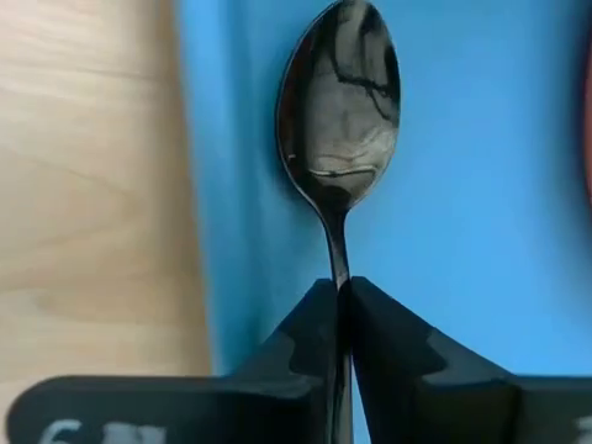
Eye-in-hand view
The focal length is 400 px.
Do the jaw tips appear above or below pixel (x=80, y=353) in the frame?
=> above
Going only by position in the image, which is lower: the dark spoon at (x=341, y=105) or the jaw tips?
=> the jaw tips
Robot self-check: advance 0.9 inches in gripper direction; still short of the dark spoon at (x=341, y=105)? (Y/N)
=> N
